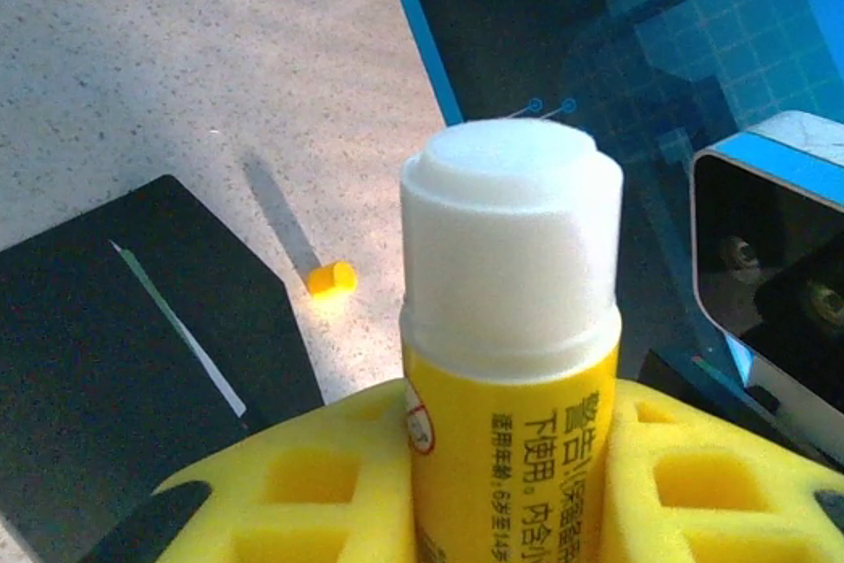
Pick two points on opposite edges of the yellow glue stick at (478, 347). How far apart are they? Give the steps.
Physical span ≈ 2.3 cm
Opposite edges: (403, 347), (616, 349)
Span in pixels = √((616 − 403)² + (349 − 347)²) = 213 px
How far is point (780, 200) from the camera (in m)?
0.105
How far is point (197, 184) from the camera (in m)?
0.394
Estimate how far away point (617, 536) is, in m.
0.064
